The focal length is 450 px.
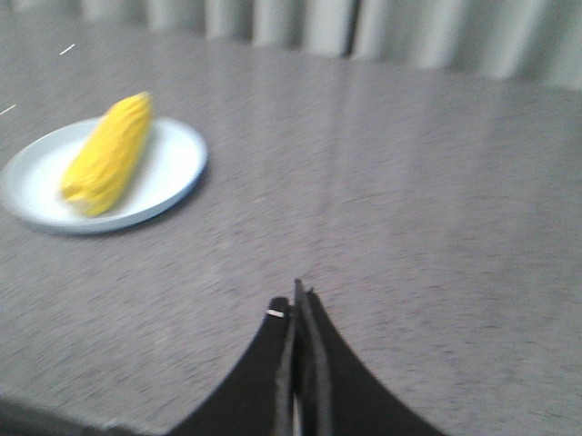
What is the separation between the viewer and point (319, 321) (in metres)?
0.097

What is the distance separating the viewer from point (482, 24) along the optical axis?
0.680 m

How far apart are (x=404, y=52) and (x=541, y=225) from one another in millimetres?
411

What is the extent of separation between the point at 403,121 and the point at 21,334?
47.3 centimetres

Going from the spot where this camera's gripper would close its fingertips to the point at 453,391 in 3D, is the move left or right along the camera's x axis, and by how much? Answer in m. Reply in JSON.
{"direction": "right", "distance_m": 0.104}

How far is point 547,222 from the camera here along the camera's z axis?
17.06 inches

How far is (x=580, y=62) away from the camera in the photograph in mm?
660

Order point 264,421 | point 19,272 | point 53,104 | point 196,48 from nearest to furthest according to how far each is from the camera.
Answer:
point 264,421
point 19,272
point 53,104
point 196,48

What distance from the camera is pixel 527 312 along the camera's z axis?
0.348m

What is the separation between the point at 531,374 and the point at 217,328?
21.8 centimetres

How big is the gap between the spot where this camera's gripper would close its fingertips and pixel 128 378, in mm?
220

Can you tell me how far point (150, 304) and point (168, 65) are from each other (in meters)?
0.457

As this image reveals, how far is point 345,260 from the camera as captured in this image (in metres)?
0.383

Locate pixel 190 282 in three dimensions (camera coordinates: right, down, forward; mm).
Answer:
(-78, 59, 357)

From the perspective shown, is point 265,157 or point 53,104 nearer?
point 265,157

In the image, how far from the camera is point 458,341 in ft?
1.063

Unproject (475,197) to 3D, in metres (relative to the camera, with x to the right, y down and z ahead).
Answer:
(0.191, -0.010, 0.460)

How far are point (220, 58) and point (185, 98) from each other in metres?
0.145

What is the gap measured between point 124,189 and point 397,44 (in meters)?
0.506

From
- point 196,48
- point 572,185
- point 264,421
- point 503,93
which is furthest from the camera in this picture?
point 196,48

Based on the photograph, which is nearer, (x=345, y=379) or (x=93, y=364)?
(x=345, y=379)

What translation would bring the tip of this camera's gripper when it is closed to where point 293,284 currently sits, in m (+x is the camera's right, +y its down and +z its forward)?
(0.001, 0.030, 0.242)

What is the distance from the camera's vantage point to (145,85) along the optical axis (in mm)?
629

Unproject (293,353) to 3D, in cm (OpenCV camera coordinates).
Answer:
(0.1, 2.9, 8.7)

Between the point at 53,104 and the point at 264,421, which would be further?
the point at 53,104

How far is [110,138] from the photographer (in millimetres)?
437

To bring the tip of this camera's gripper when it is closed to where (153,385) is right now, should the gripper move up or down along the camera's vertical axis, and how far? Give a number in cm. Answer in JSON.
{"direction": "down", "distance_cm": 8.2}
